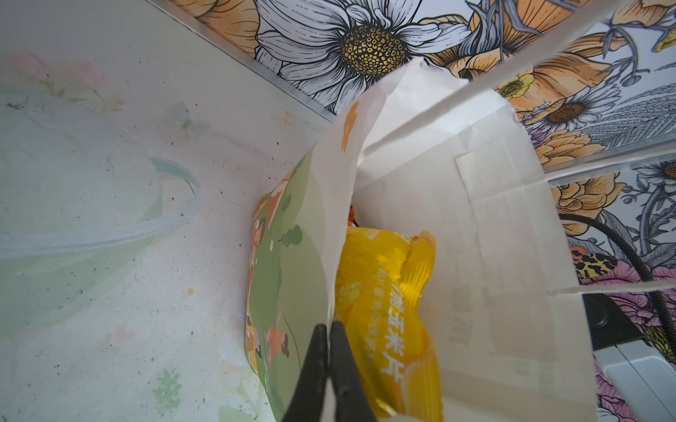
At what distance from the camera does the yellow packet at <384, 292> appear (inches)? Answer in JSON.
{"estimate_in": 4.7}
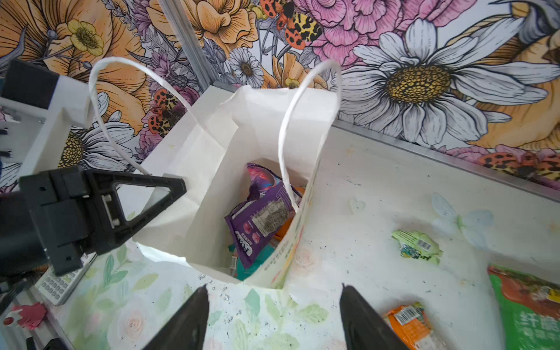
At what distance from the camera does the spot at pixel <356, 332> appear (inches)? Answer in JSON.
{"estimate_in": 3.0}
